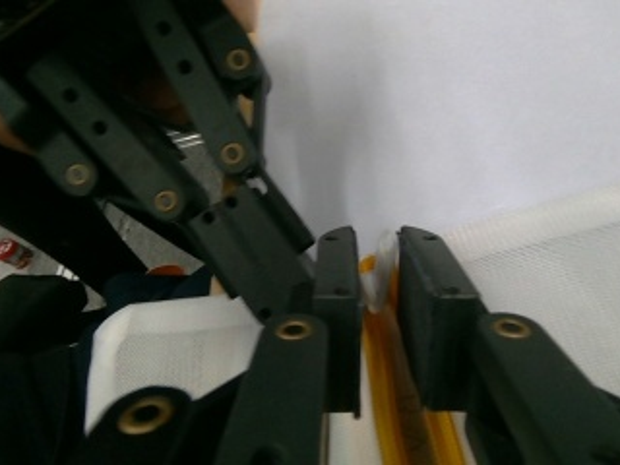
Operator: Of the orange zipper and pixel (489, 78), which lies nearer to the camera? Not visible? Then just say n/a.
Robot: orange zipper
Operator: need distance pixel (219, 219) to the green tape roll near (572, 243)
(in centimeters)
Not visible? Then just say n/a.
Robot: n/a
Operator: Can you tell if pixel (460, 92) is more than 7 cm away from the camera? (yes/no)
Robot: yes
